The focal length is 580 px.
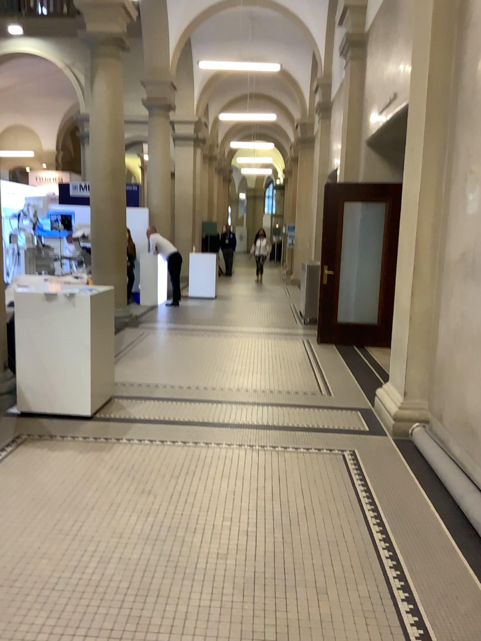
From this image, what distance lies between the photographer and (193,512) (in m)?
3.01

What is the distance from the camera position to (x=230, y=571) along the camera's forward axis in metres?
2.52

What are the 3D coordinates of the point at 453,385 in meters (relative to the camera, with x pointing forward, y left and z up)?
(3.85, -1.41, -0.43)

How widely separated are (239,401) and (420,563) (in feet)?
7.80

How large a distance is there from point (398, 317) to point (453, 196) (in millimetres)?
1075

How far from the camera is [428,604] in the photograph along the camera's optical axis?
2347mm

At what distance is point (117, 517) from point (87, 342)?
1.81m

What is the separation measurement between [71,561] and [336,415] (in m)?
2.60

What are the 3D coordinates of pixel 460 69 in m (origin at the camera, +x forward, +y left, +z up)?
(3.76, -1.43, 1.64)

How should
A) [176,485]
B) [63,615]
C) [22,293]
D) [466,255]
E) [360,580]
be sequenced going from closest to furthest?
[63,615] → [360,580] → [176,485] → [466,255] → [22,293]

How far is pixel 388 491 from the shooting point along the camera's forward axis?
3.35 meters

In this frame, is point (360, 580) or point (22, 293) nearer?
point (360, 580)

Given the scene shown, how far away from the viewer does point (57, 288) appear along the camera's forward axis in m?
4.52

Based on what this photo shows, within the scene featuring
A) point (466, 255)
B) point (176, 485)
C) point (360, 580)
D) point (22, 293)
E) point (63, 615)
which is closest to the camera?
point (63, 615)

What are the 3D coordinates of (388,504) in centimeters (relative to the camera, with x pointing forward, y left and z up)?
(319, -81, -101)

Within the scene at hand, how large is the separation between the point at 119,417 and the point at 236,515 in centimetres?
170

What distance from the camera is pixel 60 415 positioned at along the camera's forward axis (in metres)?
4.47

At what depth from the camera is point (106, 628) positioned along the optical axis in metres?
2.14

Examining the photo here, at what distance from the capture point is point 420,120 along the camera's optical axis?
4.22 meters

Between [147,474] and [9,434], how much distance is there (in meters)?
1.16

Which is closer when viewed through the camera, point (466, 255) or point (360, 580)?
point (360, 580)

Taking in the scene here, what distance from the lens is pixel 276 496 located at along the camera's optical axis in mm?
3224
